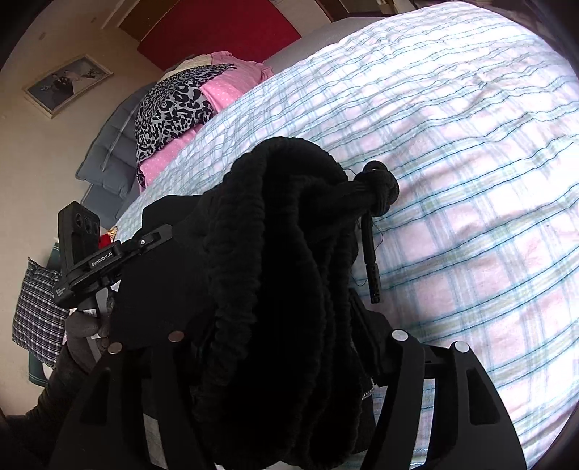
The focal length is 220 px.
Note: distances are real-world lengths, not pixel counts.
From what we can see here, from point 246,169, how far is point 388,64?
27.3 cm

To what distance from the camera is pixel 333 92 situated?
242 millimetres

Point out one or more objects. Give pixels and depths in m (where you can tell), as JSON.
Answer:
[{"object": "gathered elastic waistband", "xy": [274, 231], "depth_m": 0.078}, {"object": "checked bag", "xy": [36, 310]}, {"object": "knotted drawstring", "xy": [376, 192]}]

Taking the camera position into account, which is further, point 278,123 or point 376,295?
point 278,123

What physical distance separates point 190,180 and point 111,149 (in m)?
1.327

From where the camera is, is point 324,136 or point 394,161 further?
point 324,136

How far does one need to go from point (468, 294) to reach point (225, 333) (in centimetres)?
11.2

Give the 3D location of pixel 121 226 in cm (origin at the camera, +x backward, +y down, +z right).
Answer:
(-62.0, -3.7, -57.8)

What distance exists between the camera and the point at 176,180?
44.7 cm

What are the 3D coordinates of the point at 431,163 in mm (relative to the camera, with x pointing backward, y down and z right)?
(-124, -51, 100)

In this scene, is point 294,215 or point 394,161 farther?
point 394,161

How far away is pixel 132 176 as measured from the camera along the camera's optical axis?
1.227m

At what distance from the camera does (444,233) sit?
103mm

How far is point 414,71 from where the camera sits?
17.2 cm

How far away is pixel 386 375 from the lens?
0.060 meters

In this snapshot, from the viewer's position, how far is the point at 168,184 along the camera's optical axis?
0.473 meters

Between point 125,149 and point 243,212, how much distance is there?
173.5 centimetres

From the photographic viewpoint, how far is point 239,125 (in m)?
0.356
